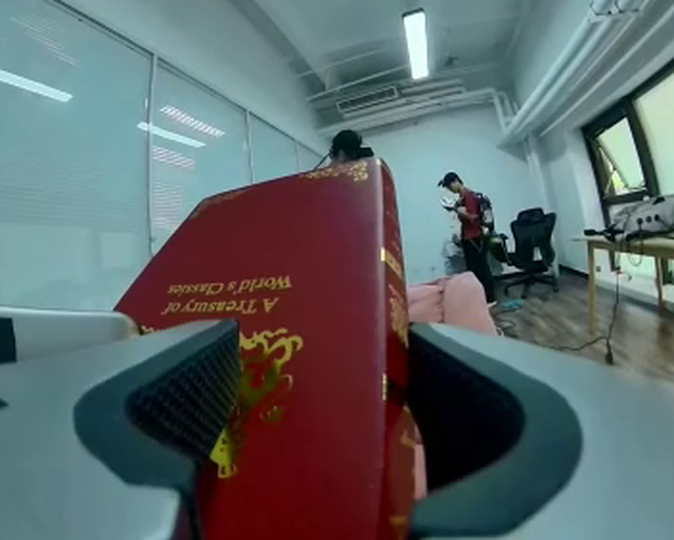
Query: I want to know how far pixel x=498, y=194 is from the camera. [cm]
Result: 362.5
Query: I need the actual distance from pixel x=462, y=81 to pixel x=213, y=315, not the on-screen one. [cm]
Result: 442.2
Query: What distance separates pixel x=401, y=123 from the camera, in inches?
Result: 155.0
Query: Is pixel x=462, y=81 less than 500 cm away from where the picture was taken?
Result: Yes.
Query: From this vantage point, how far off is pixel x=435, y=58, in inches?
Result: 113.5
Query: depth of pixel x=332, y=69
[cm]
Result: 319.0
